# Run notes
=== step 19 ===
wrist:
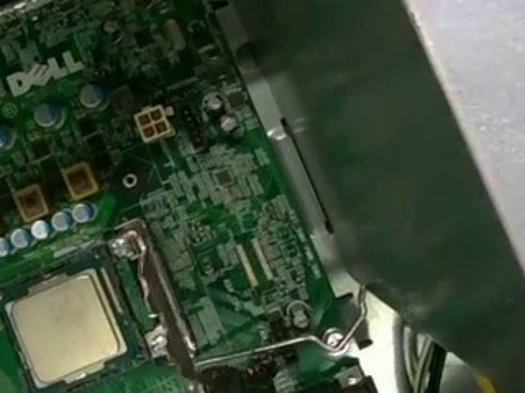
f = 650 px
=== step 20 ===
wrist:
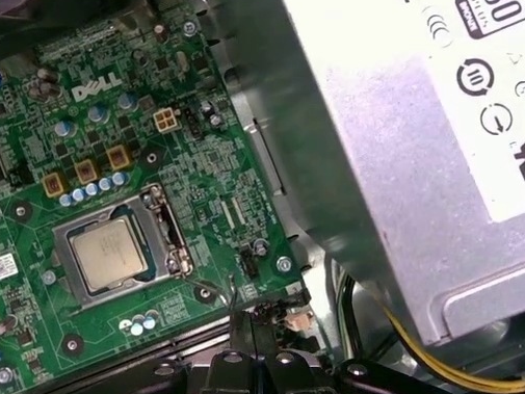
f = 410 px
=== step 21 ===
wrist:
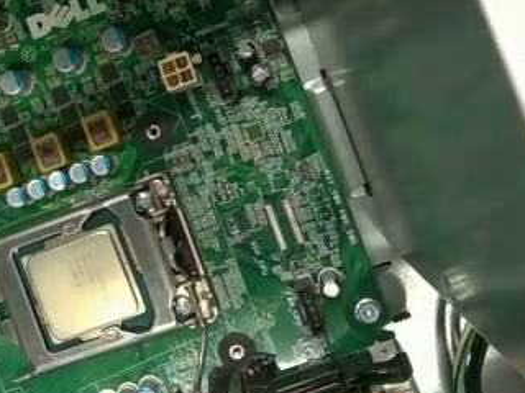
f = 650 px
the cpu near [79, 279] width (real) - 3.3 cm
